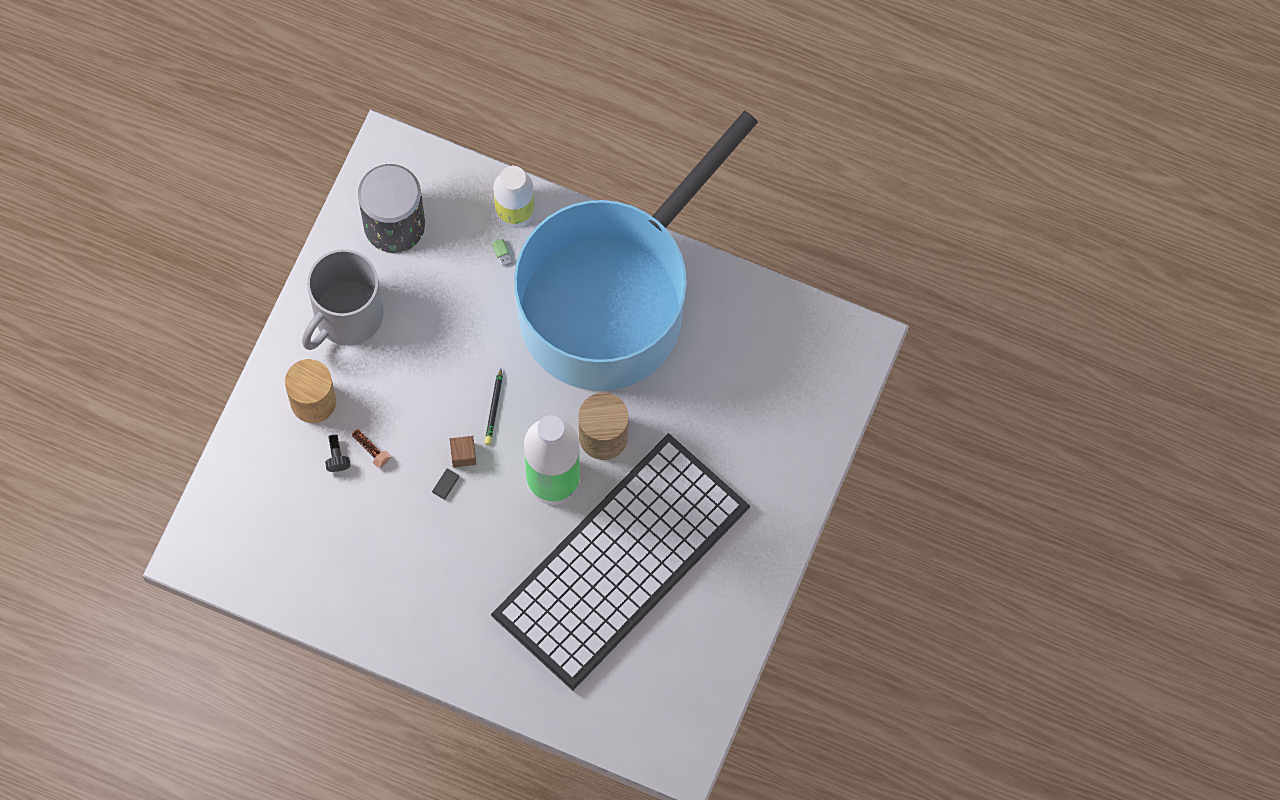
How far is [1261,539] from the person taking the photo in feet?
16.100

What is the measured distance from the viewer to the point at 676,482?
4.069 metres

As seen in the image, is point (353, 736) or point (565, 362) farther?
point (353, 736)

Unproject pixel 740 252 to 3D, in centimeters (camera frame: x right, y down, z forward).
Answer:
(14.5, -21.3, 503.3)

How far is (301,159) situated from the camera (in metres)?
5.072

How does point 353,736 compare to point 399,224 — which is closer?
point 399,224

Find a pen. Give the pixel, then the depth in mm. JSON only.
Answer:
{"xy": [493, 408], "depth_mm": 4105}

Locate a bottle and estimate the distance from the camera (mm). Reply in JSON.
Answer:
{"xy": [552, 460], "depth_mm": 3933}

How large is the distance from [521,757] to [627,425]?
90.5 cm

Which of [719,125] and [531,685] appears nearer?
[531,685]

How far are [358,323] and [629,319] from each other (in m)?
0.325

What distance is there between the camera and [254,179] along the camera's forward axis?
5.061 meters

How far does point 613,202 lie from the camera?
407.2 cm

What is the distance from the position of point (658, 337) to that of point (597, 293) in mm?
162

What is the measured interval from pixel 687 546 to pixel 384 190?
54.7 centimetres

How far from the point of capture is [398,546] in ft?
13.320

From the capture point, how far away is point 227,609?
13.236 feet

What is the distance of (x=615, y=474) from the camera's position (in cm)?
409.0

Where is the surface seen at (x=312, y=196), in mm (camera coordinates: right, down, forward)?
(-475, -295, 5054)
